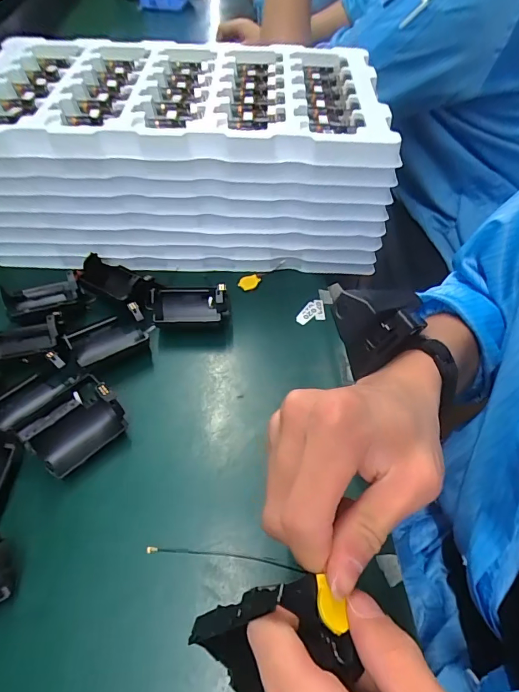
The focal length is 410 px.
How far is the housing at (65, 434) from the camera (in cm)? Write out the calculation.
Edge pixels: (38, 459), (115, 397)
True size ≈ 7.9 cm
Size in the image = √((115 - 38)² + (459 - 397)²) = 99 px
Distance = focal length × true size / size in the image = 410 × 7.9 / 99 = 32.7 cm
